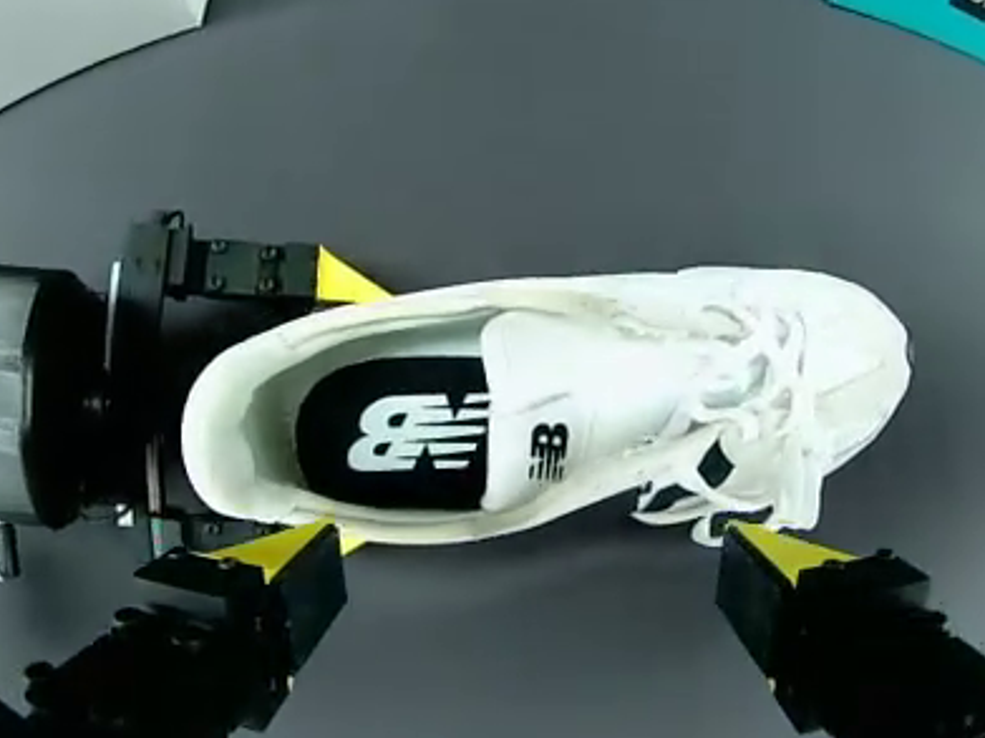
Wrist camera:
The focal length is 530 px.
<question>Determine the physical width of the shoe.</question>
<answer>7 cm</answer>
<question>how far apart the shoe @ (472, 411) and the black insole @ (386, 429)</question>
<answer>3 cm</answer>
